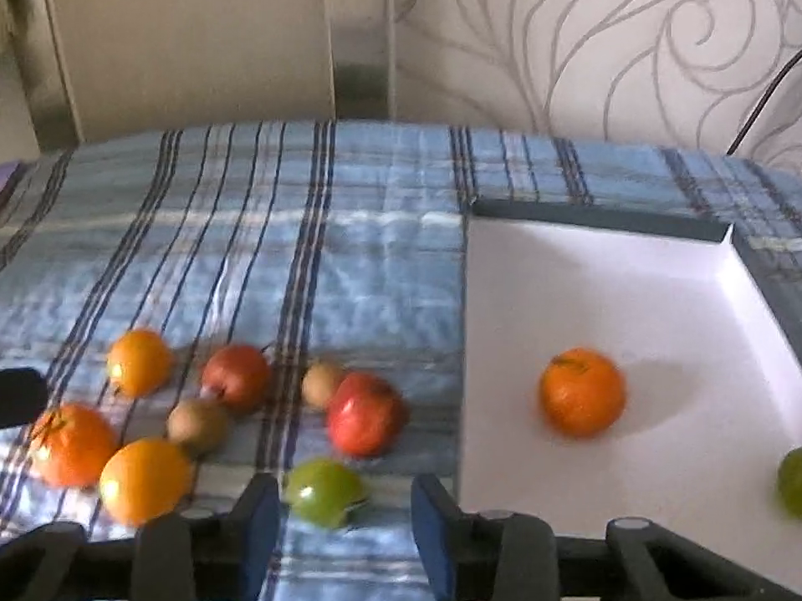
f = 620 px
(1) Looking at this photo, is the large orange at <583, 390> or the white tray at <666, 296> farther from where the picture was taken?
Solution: white tray
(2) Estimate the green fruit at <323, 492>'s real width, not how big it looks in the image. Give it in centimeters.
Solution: 2.9
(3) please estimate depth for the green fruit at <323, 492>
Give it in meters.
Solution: 0.225
